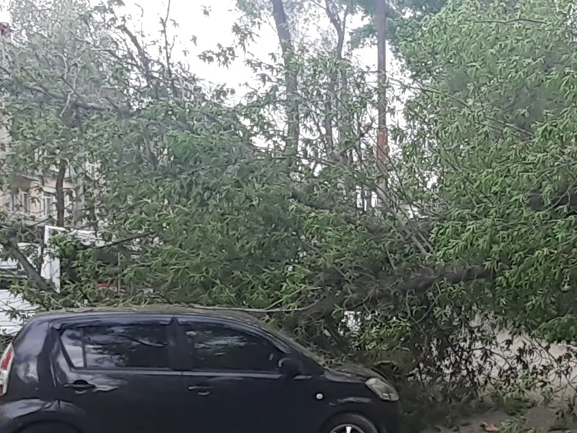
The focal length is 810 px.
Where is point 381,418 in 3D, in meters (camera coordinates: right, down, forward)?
(0.83, 1.81, 7.11)

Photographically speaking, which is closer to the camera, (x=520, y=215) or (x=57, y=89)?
(x=520, y=215)

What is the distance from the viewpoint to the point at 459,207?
7270 mm

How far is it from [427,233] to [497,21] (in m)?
2.81

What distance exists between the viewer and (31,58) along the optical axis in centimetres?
1106

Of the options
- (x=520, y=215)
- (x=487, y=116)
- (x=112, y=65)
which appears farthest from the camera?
(x=112, y=65)

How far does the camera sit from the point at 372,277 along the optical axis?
831cm

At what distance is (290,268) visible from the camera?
27.0 ft

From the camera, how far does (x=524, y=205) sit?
20.8ft

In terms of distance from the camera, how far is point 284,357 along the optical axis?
7.11m

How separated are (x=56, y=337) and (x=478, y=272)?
3780 millimetres

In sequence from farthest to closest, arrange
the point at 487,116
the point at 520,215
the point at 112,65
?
the point at 112,65
the point at 487,116
the point at 520,215

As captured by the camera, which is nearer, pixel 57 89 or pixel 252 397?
pixel 252 397

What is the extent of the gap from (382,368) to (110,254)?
3.33 m

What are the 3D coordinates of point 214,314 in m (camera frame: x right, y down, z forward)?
(-0.60, 0.88, 7.35)

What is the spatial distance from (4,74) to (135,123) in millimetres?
3034

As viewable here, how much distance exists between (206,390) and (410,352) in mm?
2641

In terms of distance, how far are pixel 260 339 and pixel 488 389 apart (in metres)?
3.42

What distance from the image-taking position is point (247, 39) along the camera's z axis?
11.4 metres

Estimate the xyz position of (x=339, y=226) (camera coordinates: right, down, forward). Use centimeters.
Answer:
(54, 11, 813)

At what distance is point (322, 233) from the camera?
26.2 feet

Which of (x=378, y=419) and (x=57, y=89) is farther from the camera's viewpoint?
(x=57, y=89)

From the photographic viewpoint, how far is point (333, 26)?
970 inches
